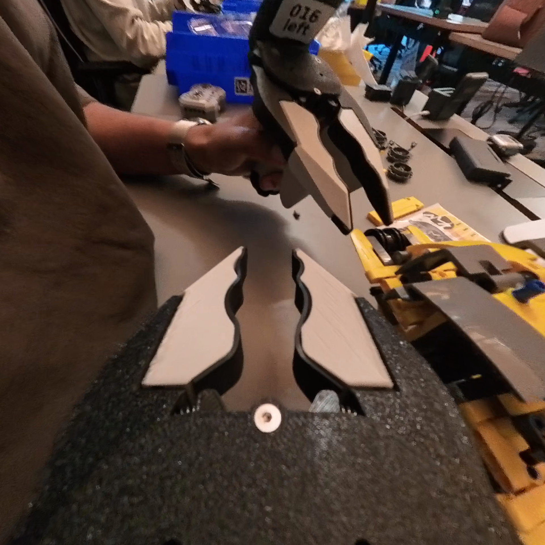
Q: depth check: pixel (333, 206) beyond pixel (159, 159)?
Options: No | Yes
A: No
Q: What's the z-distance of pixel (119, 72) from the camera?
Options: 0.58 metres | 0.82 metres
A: 0.82 metres
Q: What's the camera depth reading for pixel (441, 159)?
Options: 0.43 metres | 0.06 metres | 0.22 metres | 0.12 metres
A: 0.43 metres
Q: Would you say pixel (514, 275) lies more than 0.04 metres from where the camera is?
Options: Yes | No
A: Yes
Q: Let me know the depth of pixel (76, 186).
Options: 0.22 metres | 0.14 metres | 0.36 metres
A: 0.14 metres
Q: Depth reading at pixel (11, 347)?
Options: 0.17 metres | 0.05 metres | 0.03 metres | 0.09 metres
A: 0.09 metres
